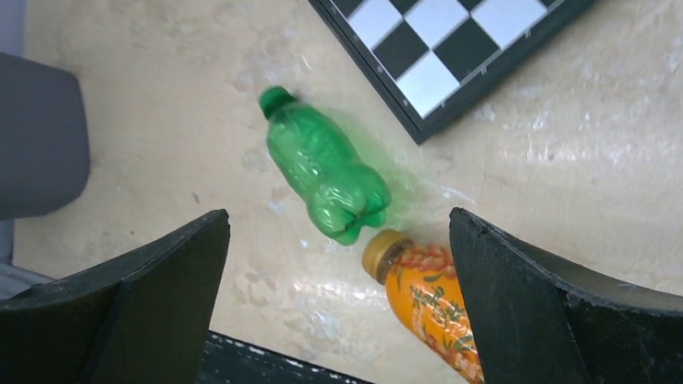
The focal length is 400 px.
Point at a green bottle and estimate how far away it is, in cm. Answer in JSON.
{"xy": [342, 189], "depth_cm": 27.7}
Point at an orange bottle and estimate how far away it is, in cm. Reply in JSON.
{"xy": [409, 267], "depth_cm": 26.2}
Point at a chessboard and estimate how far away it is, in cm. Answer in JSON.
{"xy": [439, 12], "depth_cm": 29.1}
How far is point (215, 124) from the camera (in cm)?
43.0
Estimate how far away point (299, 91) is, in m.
0.376
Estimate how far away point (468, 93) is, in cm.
28.0
